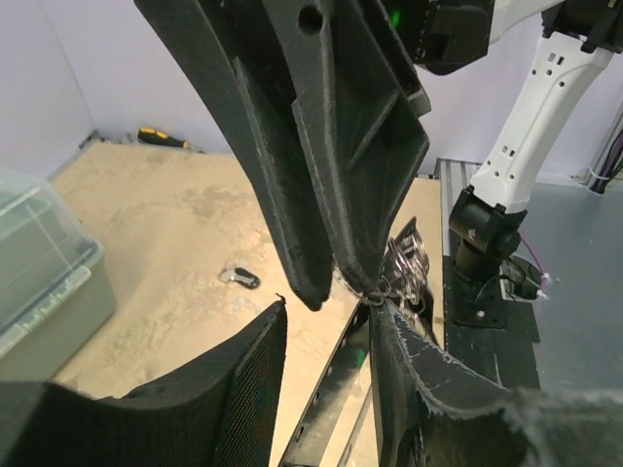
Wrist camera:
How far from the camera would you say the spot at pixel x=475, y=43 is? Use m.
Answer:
As far as I can tell, the spot at pixel x=475, y=43 is 0.236 m from the camera.
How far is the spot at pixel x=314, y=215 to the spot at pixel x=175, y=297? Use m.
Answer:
From the spot at pixel x=314, y=215 to the spot at pixel x=175, y=297 it is 0.508 m.
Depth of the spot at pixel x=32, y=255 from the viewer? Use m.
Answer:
The spot at pixel x=32, y=255 sits 0.447 m from the camera.
